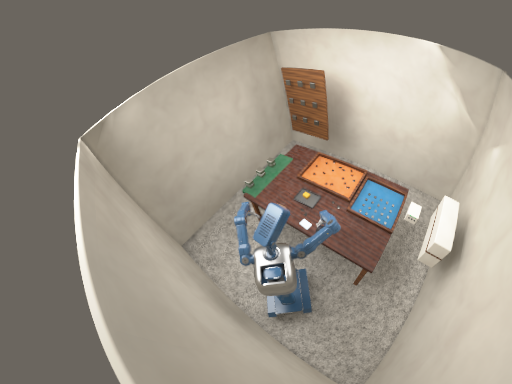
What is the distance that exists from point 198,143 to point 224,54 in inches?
53.14

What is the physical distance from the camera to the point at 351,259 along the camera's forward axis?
5.803 feet

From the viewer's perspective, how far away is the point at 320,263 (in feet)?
8.456

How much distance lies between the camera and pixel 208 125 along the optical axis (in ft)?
9.118

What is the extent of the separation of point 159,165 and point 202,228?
1443mm

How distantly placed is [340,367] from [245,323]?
52.19 inches

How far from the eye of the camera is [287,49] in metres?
2.799

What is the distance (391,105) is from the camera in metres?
2.285

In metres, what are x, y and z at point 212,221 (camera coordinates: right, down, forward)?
(-0.765, 0.519, 3.523)

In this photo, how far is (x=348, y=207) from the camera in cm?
209.4

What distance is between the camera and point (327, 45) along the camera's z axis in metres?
2.304

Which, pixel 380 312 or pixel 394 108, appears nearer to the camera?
pixel 380 312

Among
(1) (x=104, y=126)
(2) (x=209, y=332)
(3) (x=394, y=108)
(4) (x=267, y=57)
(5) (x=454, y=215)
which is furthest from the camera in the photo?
(4) (x=267, y=57)

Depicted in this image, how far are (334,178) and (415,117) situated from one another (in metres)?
1.535

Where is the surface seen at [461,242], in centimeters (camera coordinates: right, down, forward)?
(214.0, 52.6, 131.4)

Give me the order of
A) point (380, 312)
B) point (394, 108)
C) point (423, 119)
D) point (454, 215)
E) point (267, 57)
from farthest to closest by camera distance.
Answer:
1. point (267, 57)
2. point (394, 108)
3. point (423, 119)
4. point (380, 312)
5. point (454, 215)

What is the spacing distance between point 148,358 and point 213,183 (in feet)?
10.093

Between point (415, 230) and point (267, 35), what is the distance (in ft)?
12.777

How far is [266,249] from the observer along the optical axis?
1.552 meters

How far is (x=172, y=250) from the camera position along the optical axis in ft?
6.845

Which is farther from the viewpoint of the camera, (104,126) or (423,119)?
(423,119)

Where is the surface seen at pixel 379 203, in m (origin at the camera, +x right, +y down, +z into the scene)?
(1.409, 0.131, 2.045)

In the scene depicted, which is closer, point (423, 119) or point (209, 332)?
point (209, 332)
